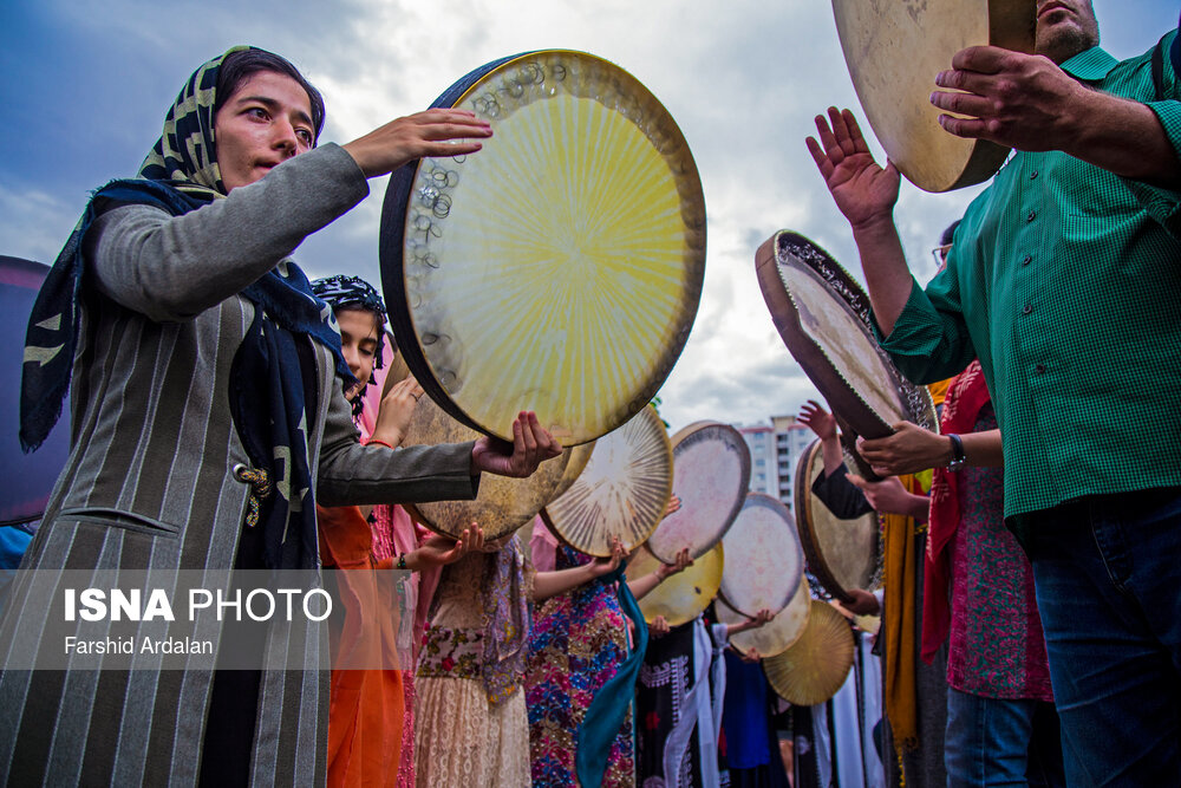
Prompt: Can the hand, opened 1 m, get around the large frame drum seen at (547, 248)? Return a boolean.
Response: True

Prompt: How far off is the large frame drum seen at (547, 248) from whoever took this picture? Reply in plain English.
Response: It's 1.26 m away.

